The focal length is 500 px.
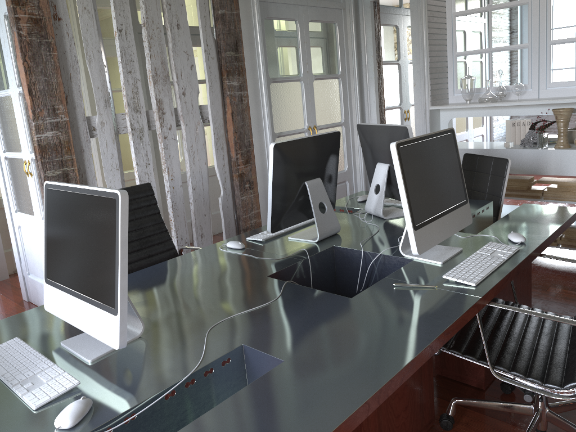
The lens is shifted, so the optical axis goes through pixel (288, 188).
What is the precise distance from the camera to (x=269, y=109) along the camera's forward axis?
3717 millimetres

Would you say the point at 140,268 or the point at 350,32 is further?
the point at 350,32

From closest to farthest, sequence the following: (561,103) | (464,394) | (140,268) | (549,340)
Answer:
1. (549,340)
2. (464,394)
3. (140,268)
4. (561,103)

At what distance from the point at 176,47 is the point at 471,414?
2547 millimetres

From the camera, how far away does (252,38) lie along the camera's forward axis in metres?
3.49

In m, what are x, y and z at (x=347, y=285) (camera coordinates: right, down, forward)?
(0.27, 0.43, 2.23)

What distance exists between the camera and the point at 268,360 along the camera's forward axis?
1.35m

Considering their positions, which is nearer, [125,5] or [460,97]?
[125,5]

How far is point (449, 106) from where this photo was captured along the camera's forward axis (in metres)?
4.01

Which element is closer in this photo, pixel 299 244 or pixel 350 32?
pixel 299 244

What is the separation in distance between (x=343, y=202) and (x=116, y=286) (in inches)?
76.7

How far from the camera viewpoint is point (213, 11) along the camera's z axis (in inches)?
130

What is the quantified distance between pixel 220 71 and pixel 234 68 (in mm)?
98

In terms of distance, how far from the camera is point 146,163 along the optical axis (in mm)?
2984

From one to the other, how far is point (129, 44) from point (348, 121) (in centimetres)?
217

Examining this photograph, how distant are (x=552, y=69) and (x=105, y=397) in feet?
12.5

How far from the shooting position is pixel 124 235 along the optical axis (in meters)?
1.28

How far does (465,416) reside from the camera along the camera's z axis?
213cm

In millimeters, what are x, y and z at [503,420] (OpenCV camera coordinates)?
(903, 972, 2085)

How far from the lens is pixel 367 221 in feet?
8.44

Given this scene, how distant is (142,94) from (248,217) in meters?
1.14

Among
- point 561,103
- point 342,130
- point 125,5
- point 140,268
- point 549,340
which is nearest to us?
point 549,340

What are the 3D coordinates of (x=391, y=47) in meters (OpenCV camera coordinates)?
(1.02, -1.39, 4.93)
